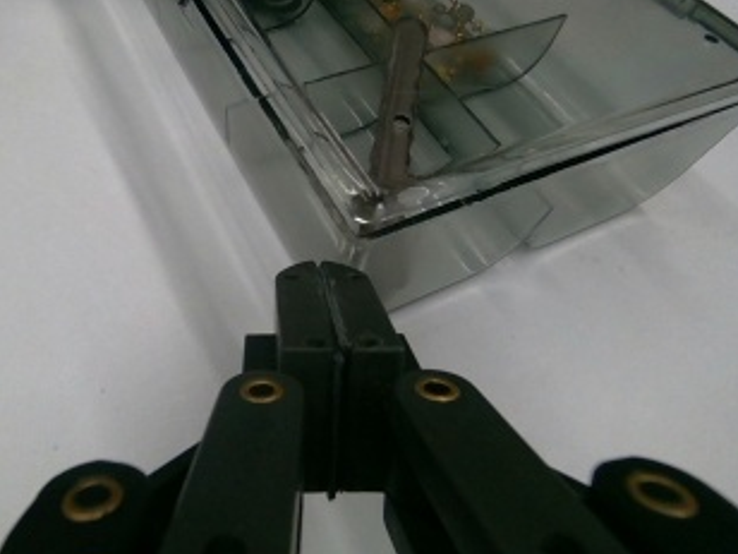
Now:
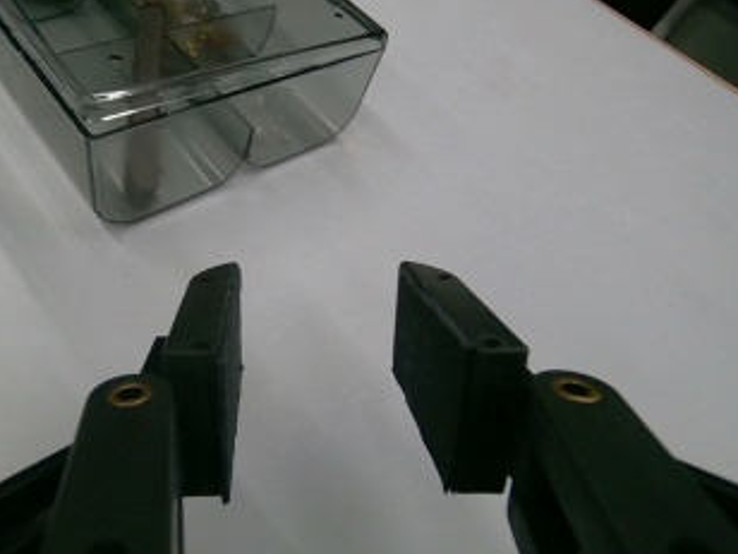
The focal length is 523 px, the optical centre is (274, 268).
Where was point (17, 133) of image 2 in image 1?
[225, 181]
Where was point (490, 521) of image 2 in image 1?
out of view
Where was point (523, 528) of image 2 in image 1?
on the gripper
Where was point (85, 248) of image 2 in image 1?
hidden
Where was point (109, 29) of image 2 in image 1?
[337, 47]
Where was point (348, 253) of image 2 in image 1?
[668, 393]
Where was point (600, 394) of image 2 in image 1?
on the gripper
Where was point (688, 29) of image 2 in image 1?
out of view
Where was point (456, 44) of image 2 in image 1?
out of view
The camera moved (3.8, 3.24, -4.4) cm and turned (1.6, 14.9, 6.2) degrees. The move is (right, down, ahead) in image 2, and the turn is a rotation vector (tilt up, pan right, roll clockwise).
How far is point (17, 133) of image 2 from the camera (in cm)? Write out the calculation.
In image 1: (225, 181)
Lens distortion: small
Without the rotation = (225, 181) rotated by (-1.6, -14.9, -6.2) degrees = (73, 205)
Parallax in y = 205 - 133 = 72 px
Pixels from centre = 205 - 268 = -63 px
Depth = (focal length * move down - pixels from centre * move ahead) / parallax = (523 * 3.24 - (-63) * (-4.4)) / 72 = (1694.52 - 277.2) / 72 = 1417.32 / 72 = 19.7 cm
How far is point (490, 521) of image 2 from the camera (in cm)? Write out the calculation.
In image 1: out of view, so can't triangulate
Depth: about 15.0 cm
